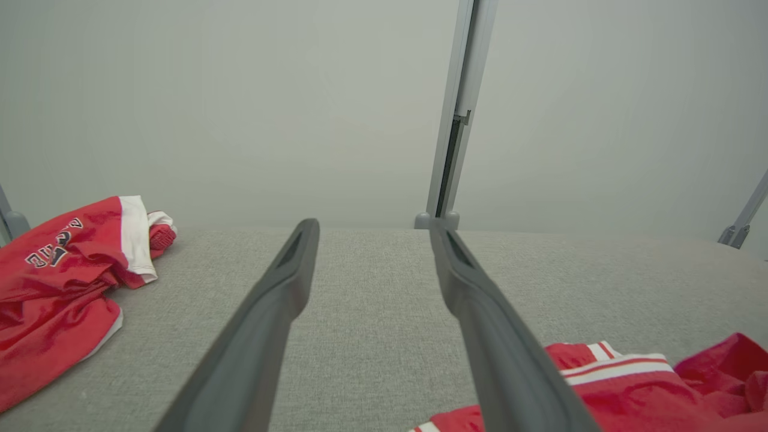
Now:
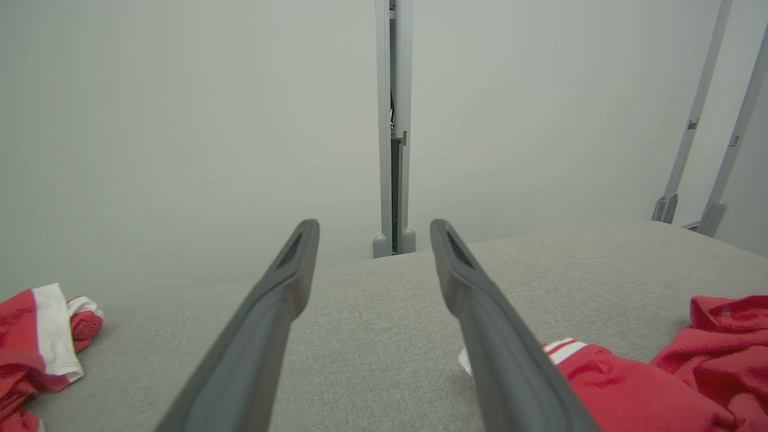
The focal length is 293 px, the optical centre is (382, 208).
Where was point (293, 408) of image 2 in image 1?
[347, 341]
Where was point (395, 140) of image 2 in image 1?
[456, 119]
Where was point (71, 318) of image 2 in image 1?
[150, 228]
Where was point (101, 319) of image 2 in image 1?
[174, 234]
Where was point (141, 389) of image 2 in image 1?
[209, 299]
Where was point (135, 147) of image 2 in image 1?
[212, 88]
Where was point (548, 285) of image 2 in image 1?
[607, 282]
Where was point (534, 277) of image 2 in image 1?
[593, 272]
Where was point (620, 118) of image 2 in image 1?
[704, 131]
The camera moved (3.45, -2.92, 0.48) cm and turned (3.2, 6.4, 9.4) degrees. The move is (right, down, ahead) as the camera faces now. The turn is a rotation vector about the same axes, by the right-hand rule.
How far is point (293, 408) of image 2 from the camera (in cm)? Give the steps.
Same point in image 1: (347, 341)
Lens distortion: small
Without the rotation = (347, 341) rotated by (-3.2, -6.4, -9.4) degrees = (337, 370)
Shift in x = 337 - 293 = 44 px
Pixels from centre = 337 - 382 = -45 px
Depth = (focal length * move right - pixels from centre * move ahead) / shift = (293 * 3.45 - (-45) * 0.48) / 44 = (1010.85 - (-21.6)) / 44 = 1032.45 / 44 = 23.5 cm
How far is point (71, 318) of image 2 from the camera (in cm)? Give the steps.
Same point in image 1: (150, 228)
Lens distortion: too large to triangulate
Estimated depth: about 28.5 cm
